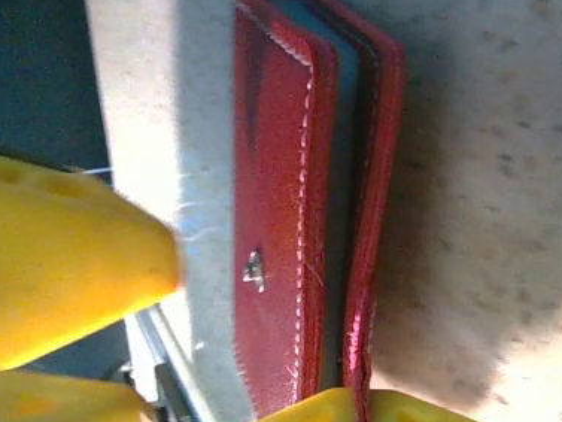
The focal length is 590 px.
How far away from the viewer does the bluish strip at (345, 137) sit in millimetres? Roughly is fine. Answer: 96 millimetres.
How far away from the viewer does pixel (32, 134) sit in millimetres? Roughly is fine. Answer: 599 millimetres.
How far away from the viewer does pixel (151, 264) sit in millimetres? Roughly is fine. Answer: 136 millimetres.
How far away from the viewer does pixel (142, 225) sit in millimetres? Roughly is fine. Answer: 133 millimetres.
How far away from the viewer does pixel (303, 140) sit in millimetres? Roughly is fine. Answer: 93 millimetres.
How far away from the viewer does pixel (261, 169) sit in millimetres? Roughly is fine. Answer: 122 millimetres.
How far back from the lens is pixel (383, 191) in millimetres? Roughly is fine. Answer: 92 millimetres.
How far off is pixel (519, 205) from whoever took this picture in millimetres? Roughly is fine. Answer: 87 millimetres.
